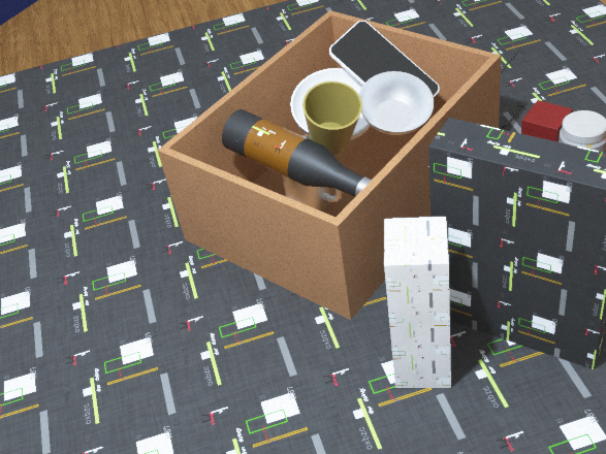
Query: Can you tell how far the box @ (418, 300) is from the camera?
Result: about 92.3 cm
Query: So how far away from us is the cup @ (331, 112) in this picture?
Result: about 119.8 cm
Query: Camera distance of the bottle @ (288, 154)?
Result: about 115.1 cm
Query: Measure the box @ (418, 300) to the bottle @ (288, 154), straight line.
Result: about 32.2 cm
